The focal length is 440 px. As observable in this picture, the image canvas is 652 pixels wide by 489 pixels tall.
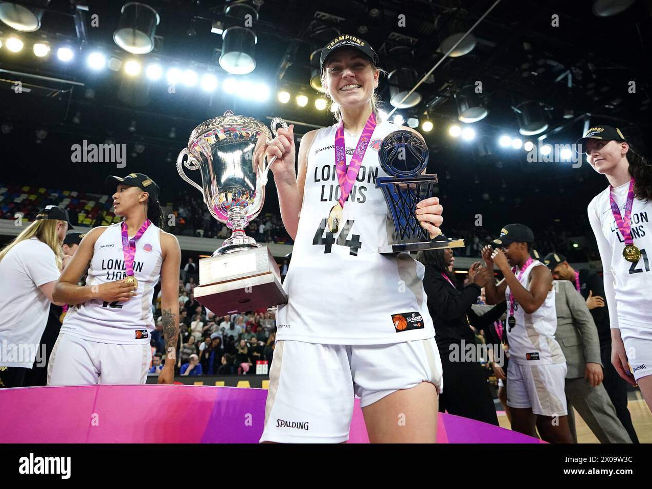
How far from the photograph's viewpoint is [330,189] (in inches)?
53.0

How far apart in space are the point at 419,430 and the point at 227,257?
0.68 metres

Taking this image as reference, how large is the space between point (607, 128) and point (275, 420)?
2.28m

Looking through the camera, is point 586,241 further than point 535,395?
Yes

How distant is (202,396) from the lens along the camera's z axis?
192cm

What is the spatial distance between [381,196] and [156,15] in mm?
6401

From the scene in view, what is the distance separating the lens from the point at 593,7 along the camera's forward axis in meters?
6.15

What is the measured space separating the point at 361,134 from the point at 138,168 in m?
13.3

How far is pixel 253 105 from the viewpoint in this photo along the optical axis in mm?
9726

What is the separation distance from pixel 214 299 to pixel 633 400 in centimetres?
874

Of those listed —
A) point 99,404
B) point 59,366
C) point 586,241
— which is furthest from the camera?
point 586,241

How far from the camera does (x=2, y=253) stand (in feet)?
9.31

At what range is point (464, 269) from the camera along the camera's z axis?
16769 millimetres

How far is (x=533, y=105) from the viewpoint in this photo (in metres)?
9.03

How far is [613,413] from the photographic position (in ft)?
9.42

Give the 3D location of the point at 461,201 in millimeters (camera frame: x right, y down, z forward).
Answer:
(5339, -1709, 17441)

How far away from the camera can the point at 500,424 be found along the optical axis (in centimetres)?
504

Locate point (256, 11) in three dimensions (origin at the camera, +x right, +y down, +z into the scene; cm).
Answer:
(-109, -365, 691)

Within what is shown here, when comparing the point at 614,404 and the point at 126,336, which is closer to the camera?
the point at 126,336

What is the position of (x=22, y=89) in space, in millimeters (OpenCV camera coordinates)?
(-7217, -3688, 10472)

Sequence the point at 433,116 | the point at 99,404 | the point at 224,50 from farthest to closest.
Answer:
the point at 433,116 → the point at 224,50 → the point at 99,404

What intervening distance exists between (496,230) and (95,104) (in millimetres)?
14324

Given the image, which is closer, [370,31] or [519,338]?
[519,338]
